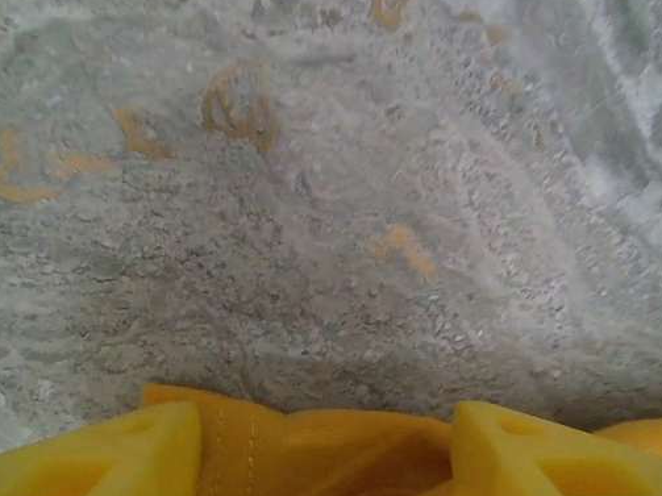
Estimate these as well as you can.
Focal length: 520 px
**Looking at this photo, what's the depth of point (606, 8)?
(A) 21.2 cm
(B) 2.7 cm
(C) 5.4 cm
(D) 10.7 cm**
(D) 10.7 cm

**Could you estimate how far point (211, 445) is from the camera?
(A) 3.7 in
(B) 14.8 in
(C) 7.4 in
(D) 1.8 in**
(A) 3.7 in

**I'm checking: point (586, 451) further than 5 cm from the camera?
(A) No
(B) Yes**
(B) Yes

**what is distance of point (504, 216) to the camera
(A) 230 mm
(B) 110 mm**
(B) 110 mm

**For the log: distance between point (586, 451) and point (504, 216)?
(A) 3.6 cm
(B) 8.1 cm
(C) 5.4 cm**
(C) 5.4 cm

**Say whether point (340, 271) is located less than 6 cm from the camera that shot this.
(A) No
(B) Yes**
(A) No

